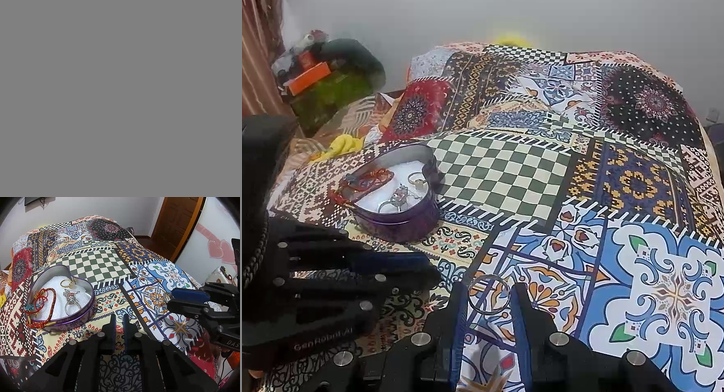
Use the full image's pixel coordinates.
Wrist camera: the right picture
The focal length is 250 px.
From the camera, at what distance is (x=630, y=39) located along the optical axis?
36.84 inches

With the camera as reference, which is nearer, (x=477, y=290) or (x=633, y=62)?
(x=477, y=290)

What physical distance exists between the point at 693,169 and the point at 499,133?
0.37m

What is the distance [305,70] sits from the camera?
1.13m

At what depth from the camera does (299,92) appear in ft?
3.91

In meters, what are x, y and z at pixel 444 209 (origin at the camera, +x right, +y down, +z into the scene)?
(-0.034, 0.012, 0.227)

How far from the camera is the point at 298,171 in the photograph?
1.164 ft

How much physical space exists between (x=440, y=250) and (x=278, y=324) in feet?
0.44

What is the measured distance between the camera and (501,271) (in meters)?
0.17

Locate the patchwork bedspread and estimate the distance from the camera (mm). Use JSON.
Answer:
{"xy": [637, 187], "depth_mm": 219}

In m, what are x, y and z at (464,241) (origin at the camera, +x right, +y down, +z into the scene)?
(-0.015, 0.036, 0.196)

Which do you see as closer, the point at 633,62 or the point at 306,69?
the point at 633,62

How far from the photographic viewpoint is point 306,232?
15.1 cm

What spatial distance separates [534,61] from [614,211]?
600 mm

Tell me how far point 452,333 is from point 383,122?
0.67 m

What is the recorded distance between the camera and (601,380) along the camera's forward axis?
0.05 meters

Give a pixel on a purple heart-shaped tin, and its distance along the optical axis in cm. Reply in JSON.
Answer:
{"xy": [407, 224], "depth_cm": 19.4}

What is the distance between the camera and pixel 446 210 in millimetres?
226

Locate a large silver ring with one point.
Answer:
(489, 294)
